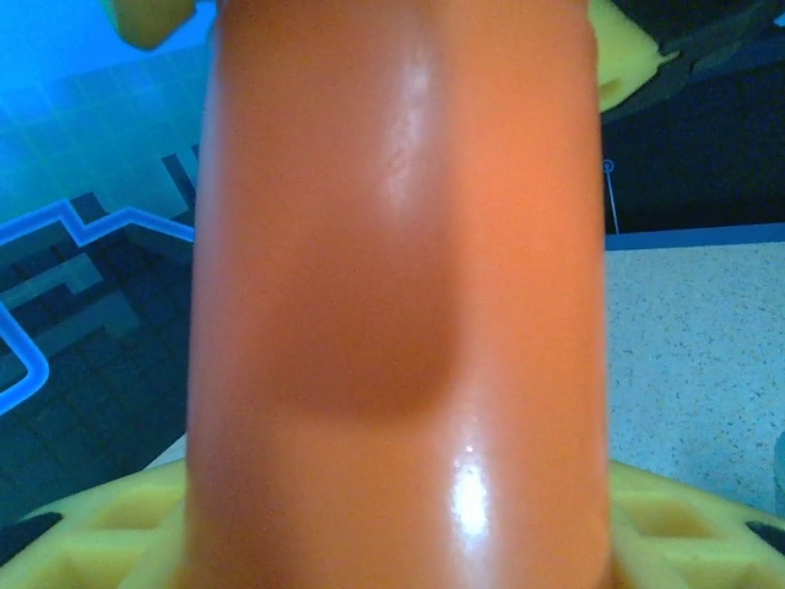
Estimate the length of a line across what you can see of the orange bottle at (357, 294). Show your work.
Physical size: about 4.9 cm
Edges: (194, 294), (602, 294)
Size in the image = 602 - 194 = 408 px
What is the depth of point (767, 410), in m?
0.33
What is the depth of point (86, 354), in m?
0.50
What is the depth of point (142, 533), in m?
0.06
